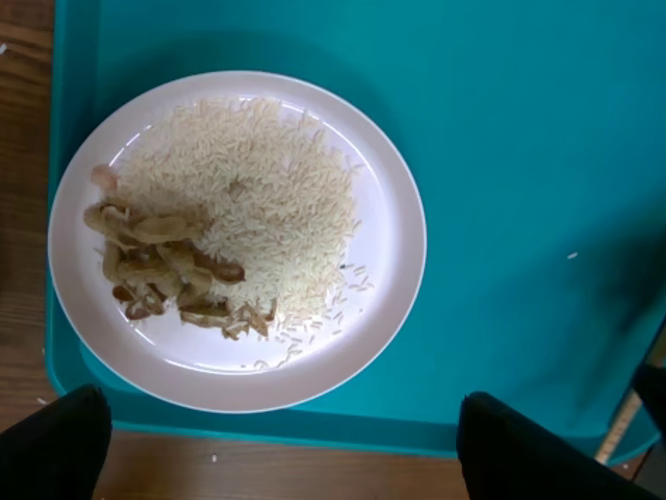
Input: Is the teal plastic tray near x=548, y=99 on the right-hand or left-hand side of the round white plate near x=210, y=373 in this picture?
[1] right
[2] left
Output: [1]
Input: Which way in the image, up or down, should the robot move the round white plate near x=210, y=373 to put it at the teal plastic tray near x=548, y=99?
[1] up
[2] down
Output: [1]
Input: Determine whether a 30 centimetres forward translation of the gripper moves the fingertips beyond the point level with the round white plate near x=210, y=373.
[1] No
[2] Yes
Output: [2]
